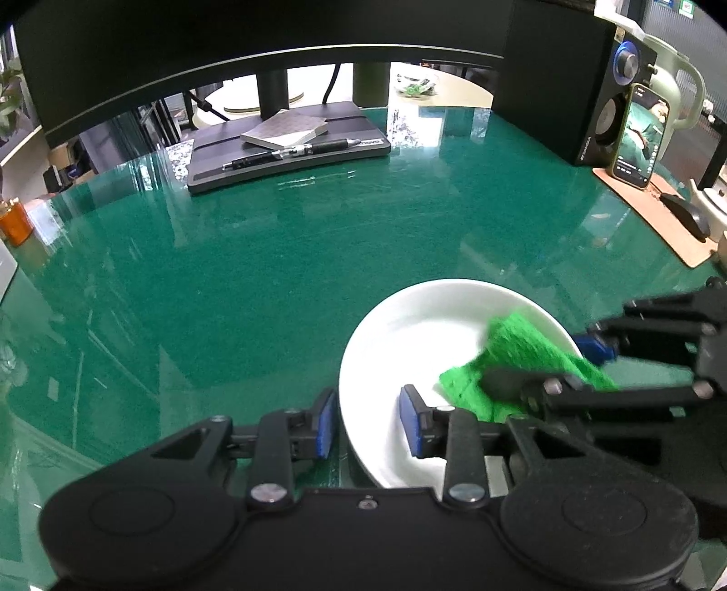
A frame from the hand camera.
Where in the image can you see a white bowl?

(427, 328)

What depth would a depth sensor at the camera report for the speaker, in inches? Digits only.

11.3

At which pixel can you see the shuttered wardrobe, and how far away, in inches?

Not in this picture.

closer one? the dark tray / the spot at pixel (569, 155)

dark tray

